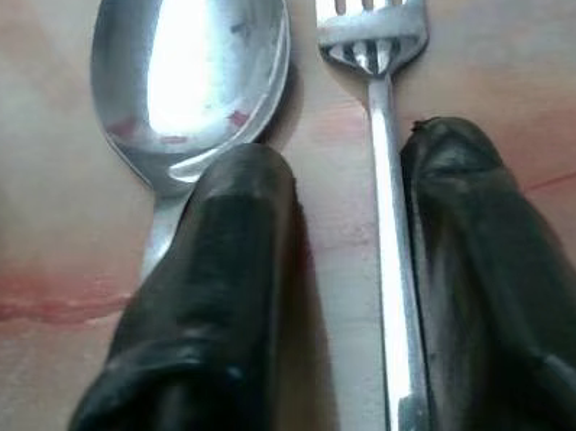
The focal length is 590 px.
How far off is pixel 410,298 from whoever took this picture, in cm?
about 9.6 cm

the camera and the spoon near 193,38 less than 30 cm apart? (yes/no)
yes

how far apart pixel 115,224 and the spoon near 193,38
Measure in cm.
about 3.9 cm

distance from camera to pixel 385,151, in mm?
about 106 mm

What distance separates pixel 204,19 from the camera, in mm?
about 112 mm

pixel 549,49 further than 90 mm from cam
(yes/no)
yes

